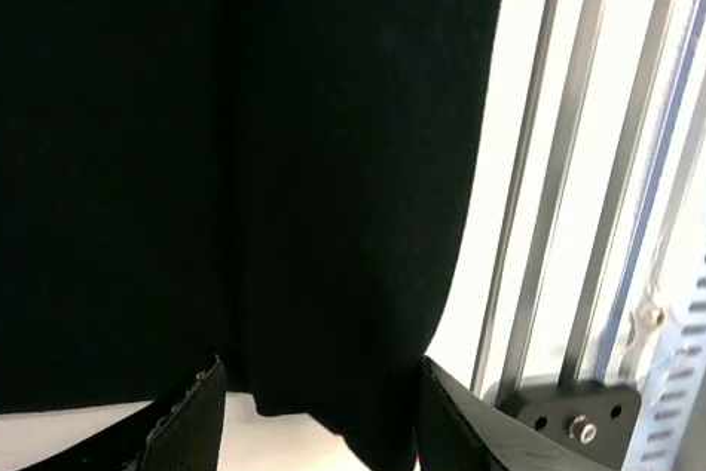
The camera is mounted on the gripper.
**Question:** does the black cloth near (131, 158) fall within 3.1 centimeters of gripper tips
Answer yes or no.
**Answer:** no

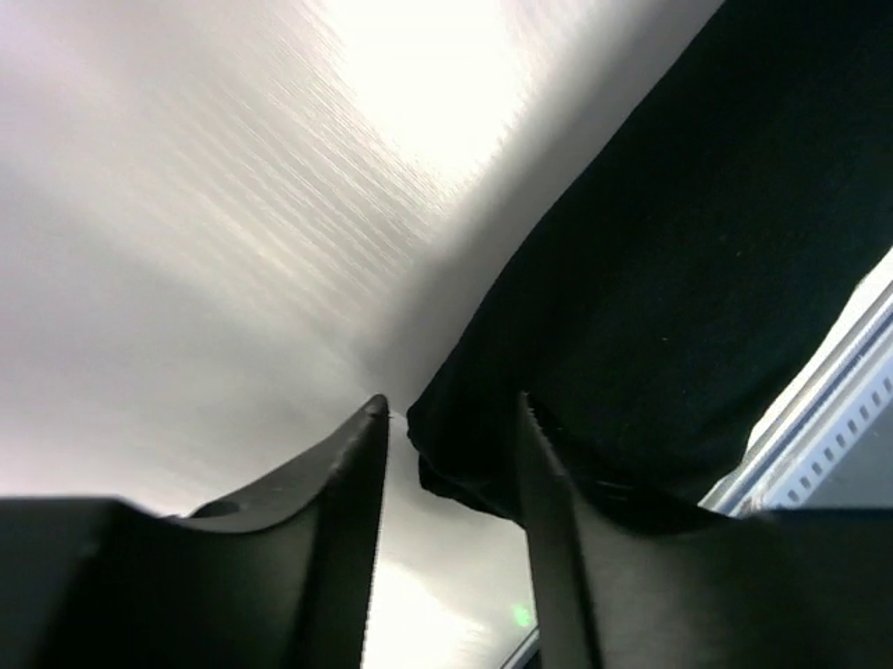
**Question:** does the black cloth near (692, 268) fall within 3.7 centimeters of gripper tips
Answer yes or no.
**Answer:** no

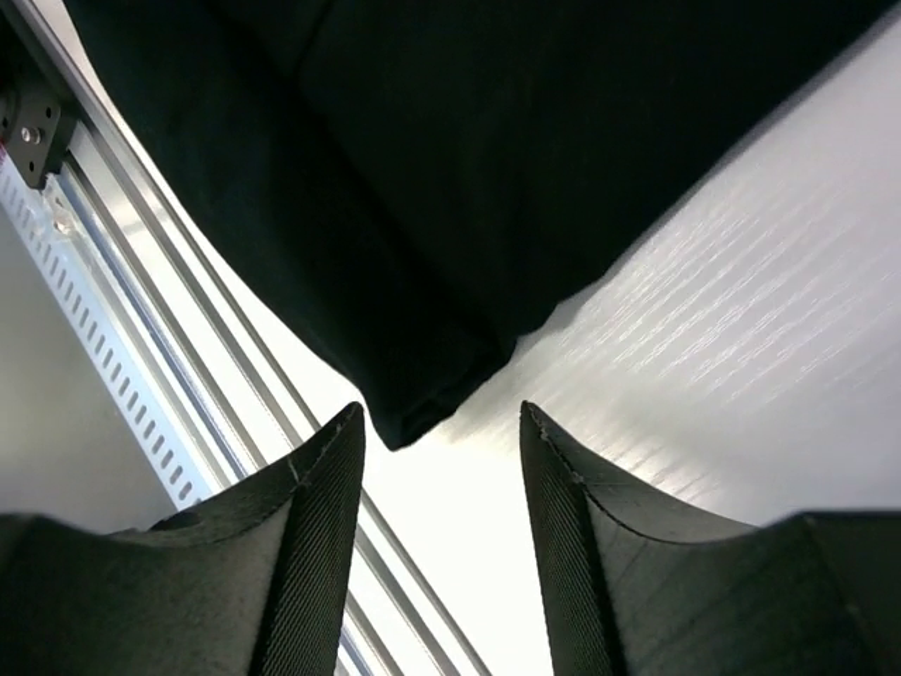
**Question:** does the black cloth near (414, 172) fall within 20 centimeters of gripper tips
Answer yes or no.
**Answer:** yes

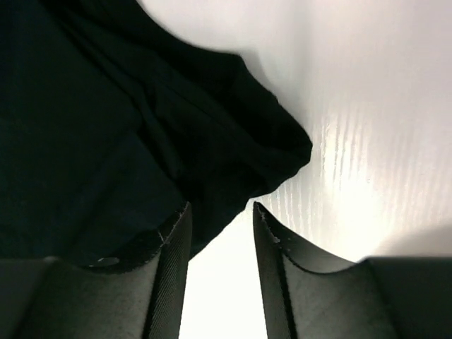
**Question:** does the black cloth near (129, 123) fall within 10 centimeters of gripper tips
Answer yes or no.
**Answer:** yes

